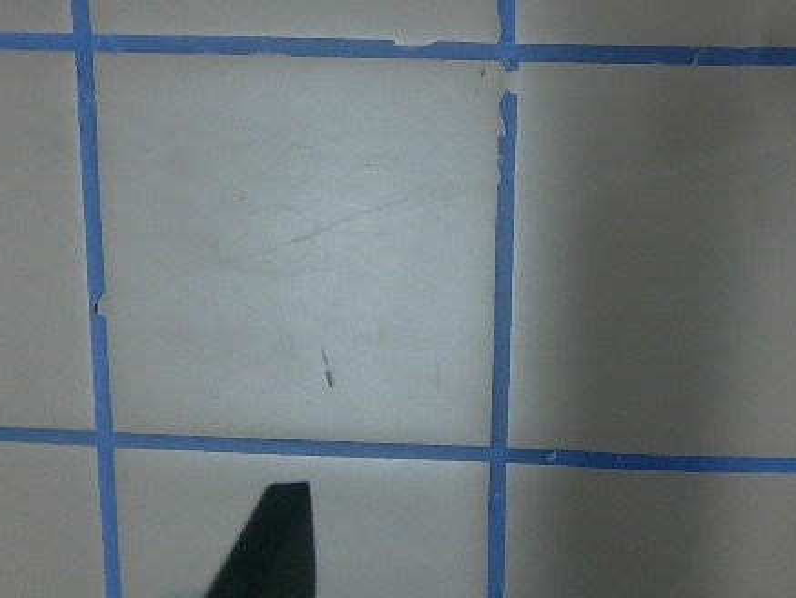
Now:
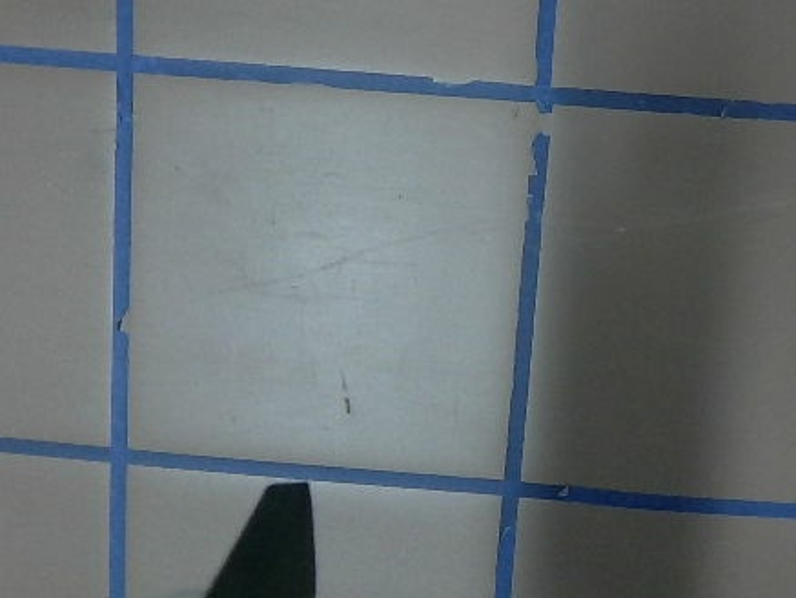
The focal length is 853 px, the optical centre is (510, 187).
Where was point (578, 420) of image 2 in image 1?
[563, 383]
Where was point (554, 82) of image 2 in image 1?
[519, 39]
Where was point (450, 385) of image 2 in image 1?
[432, 354]
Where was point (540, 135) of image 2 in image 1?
[507, 94]
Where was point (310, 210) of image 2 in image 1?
[279, 183]
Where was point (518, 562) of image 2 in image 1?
[511, 529]
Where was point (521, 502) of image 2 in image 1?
[509, 467]
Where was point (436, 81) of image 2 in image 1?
[398, 43]
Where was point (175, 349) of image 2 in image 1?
[153, 329]
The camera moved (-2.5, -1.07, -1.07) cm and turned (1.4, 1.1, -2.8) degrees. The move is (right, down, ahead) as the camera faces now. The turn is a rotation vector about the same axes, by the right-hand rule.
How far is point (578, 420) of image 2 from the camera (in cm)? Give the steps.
In image 1: (563, 383)
Lens distortion: small
With the camera's turn undone = (563, 383) rotated by (-1.4, -1.1, 2.8) degrees = (537, 407)
Shift in x = 537 − 578 = -41 px
Pixels from centre = 537 − 510 = 27 px
Depth = (focal length × move right − pixels from centre × move ahead) / shift = (853 × (-2.5) − 27 × (-1.07)) / (-41) = (-2132.5 − (-28.89)) / (-41) = -2103.61 / (-41) = 51.3 cm
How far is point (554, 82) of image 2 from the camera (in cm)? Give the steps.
In image 1: (519, 39)
Lens distortion: small
With the camera's turn undone = (519, 39) rotated by (-1.4, -1.1, 2.8) degrees = (509, 61)
Shift in x = 509 − 554 = -45 px
Pixels from centre = 509 − 510 = -1 px
Depth = (focal length × move right − pixels from centre × move ahead) / shift = (853 × (-2.5) − (-1) × (-1.07)) / (-45) = (-2132.5 − 1.07) / (-45) = -2133.57 / (-45) = 47.4 cm
